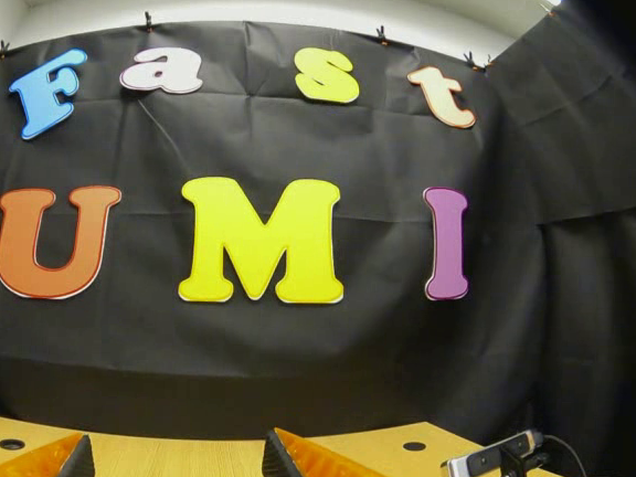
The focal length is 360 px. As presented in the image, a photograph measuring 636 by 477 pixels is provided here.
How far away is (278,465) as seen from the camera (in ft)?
0.36

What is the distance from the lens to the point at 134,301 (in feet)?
1.95

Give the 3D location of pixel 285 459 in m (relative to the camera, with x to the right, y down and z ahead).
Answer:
(-0.005, 0.092, 0.108)

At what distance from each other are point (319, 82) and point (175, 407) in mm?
970

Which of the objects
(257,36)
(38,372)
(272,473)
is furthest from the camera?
(257,36)

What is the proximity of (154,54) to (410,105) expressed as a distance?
0.74 metres

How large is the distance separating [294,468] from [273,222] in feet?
2.13

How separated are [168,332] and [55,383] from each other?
0.27 m

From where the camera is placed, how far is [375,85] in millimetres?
980

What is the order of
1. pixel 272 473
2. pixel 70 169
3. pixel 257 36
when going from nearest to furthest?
1. pixel 272 473
2. pixel 70 169
3. pixel 257 36

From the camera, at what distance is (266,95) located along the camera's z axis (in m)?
0.84

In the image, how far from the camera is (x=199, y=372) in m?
0.60

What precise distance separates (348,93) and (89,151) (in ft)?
2.28

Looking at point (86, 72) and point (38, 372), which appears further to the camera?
point (86, 72)

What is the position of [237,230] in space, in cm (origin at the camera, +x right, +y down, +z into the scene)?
(-16.1, -2.0, 70.4)

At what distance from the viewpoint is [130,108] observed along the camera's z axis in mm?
715

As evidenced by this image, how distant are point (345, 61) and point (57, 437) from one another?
4.286 ft

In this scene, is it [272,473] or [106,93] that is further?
[106,93]

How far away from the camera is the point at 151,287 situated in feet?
2.02

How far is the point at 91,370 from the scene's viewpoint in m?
0.52

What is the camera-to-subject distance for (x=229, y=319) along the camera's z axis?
2.131ft

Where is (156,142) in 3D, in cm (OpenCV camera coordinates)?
(-34.0, -25.6, 70.9)
